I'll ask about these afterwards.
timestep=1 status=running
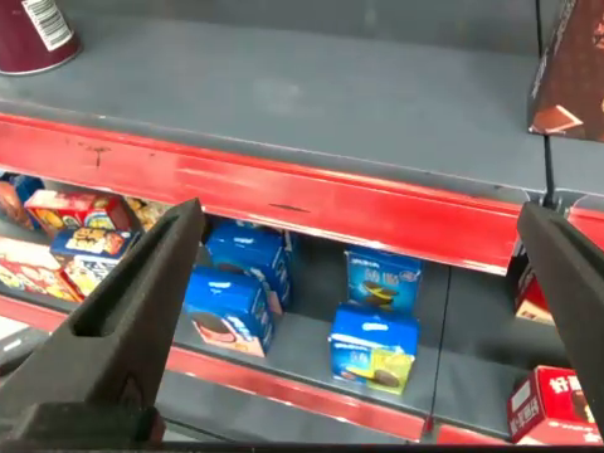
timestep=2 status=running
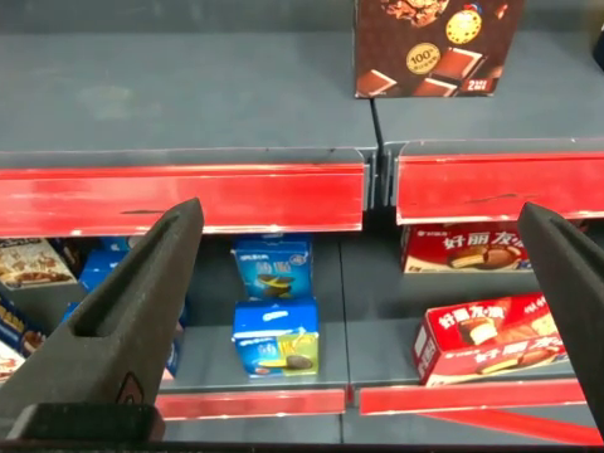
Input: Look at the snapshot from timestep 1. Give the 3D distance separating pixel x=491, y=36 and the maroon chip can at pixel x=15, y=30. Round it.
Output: 34 centimeters.
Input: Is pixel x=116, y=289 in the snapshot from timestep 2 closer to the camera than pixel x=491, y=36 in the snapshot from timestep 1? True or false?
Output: True.
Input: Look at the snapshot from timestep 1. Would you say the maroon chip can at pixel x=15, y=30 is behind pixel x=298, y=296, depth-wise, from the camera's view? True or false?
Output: False.
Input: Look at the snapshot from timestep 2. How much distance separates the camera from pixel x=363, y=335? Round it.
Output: 58 centimeters.
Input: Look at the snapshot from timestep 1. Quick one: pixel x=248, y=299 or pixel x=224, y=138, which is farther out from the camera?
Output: Pixel x=248, y=299.
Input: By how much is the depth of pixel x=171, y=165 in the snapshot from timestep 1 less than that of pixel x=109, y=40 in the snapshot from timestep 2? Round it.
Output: 6 centimeters.
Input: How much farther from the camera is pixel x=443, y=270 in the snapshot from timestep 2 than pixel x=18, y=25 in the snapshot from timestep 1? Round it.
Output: 33 centimeters.
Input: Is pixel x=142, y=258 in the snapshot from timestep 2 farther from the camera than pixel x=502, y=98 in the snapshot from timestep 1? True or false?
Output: False.
